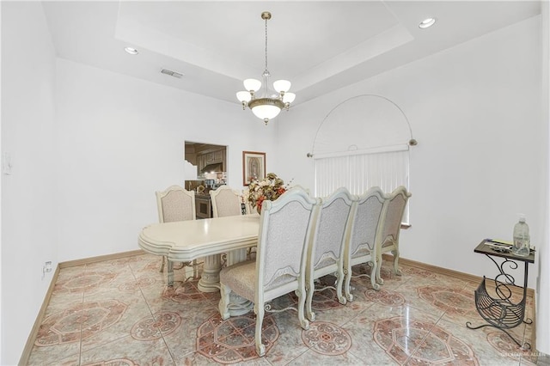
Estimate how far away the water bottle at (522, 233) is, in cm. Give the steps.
Opposite edges: (522, 215), (520, 256)
Physical size ≈ 31.5 cm
Size in the image = √((522 − 520)² + (256 − 215)²) = 41 px
Focal length ≈ 240 px
Distance from the camera = focal length × physical size / size in the image = 240 × 31.5 / 41 = 184.4 cm
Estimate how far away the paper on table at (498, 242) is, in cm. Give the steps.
Opposite edges: (486, 240), (512, 244)
Physical size ≈ 23.0 cm
Size in the image = √((512 − 486)² + (244 − 240)²) = 26 px
Distance from the camera = focal length × physical size / size in the image = 240 × 23.0 / 26 = 212.3 cm
